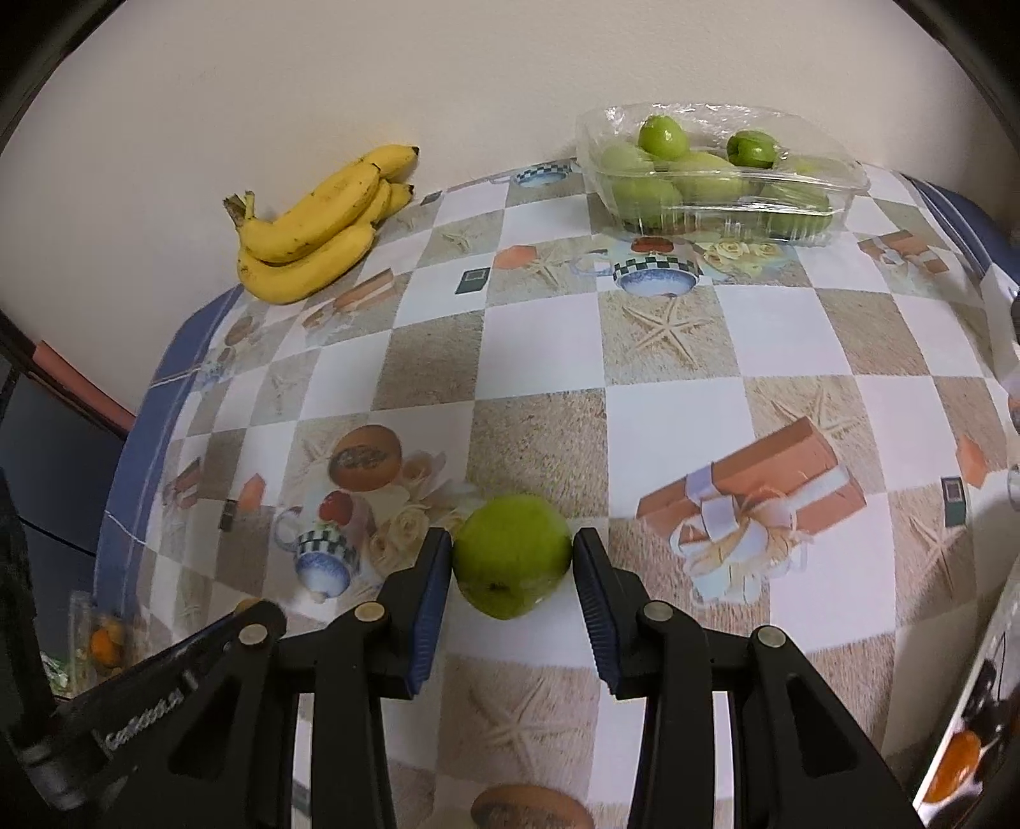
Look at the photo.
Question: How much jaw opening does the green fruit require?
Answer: 40 millimeters

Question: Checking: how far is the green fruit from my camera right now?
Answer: 108 millimeters

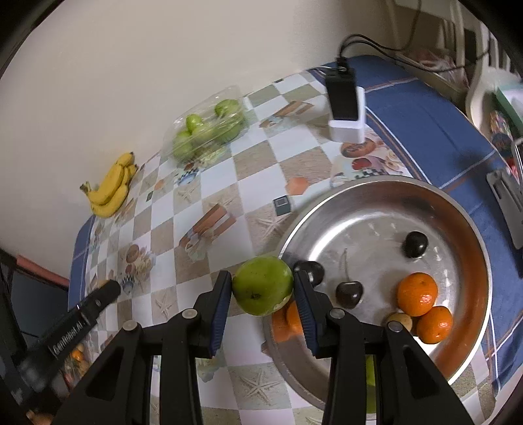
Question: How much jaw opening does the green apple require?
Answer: 38 millimeters

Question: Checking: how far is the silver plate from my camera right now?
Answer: 188 millimeters

